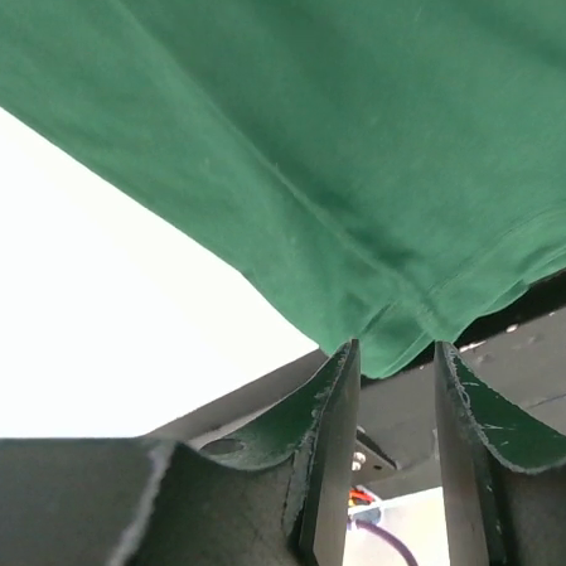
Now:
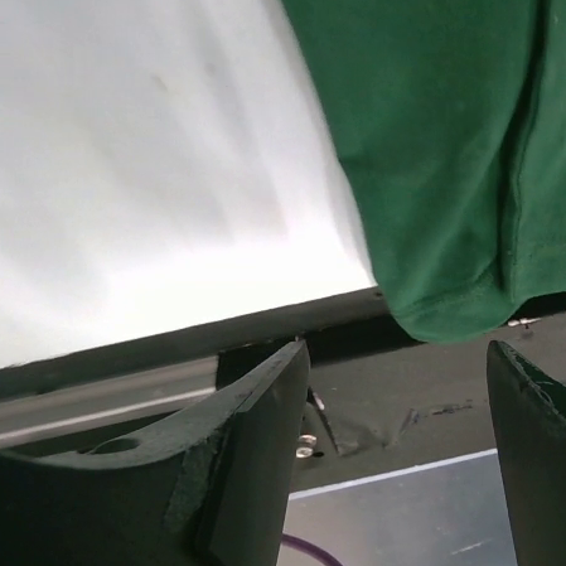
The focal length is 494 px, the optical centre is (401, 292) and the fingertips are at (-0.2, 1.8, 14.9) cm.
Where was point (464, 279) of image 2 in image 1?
[360, 330]
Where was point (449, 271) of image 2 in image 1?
[348, 327]
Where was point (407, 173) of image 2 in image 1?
[276, 273]
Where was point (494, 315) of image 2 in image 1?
[395, 354]
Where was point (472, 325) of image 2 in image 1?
[384, 363]
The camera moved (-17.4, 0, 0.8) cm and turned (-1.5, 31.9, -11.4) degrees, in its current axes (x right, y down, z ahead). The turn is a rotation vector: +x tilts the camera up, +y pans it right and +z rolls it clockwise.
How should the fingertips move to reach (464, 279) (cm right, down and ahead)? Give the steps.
Same point in image 1: (360, 330)
Lens distortion: small
Without the rotation = (360, 330) rotated by (1.5, -31.9, 11.4) degrees = (28, 281)
Parallax in x = 28 - 464 = -436 px
Pixels from centre = 28 - 401 = -373 px
Depth = (focal length * move right - pixels from centre * move ahead) / parallax = (494 * (-17.4) - (-373) * 0.8) / (-436) = (-8595.6 - (-298.4)) / (-436) = -8297.2 / (-436) = 19.0 cm
Right of the camera = (x - centre x) * depth / focal length = (464 - 401) * 19.0 / 494 = 2.4 cm
Down from the camera = (y - centre y) * depth / focal length = (279 - 292) * 19.0 / 494 = -0.5 cm
From the fingertips = (right, down, depth) - fingertips = (2.4, -0.5, 19.0) - (-0.2, 1.8, 14.9) = (2.6, -2.3, 4.1) cm
Between the fingers? no
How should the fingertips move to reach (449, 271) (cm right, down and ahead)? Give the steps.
Same point in image 1: (348, 327)
Lens distortion: small
Without the rotation = (348, 327) rotated by (1.5, -31.9, 11.4) degrees = (10, 274)
Parallax in x = 10 - 449 = -439 px
Pixels from centre = 10 - 401 = -391 px
Depth = (focal length * move right - pixels from centre * move ahead) / parallax = (494 * (-17.4) - (-391) * 0.8) / (-439) = (-8595.6 - (-312.8)) / (-439) = -8282.8 / (-439) = 18.9 cm
Right of the camera = (x - centre x) * depth / focal length = (449 - 401) * 18.9 / 494 = 1.8 cm
Down from the camera = (y - centre y) * depth / focal length = (271 - 292) * 18.9 / 494 = -0.8 cm
From the fingertips = (right, down, depth) - fingertips = (1.8, -0.8, 18.9) - (-0.2, 1.8, 14.9) = (2.0, -2.6, 4.0) cm
Between the fingers? no
